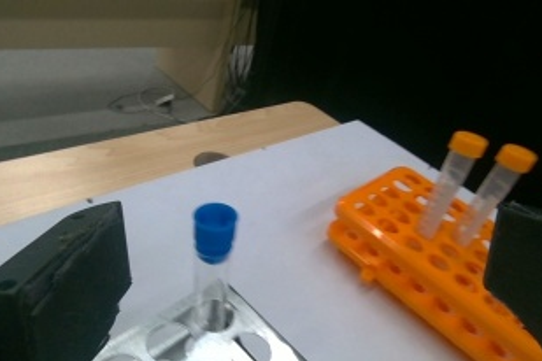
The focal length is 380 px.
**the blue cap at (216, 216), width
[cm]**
1.4 centimeters

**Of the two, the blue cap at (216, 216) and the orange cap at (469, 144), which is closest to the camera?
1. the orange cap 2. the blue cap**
2.

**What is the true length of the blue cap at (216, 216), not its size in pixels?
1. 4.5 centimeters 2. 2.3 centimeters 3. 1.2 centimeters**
2.

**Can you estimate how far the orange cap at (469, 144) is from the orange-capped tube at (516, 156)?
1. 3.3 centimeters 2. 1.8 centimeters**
1.

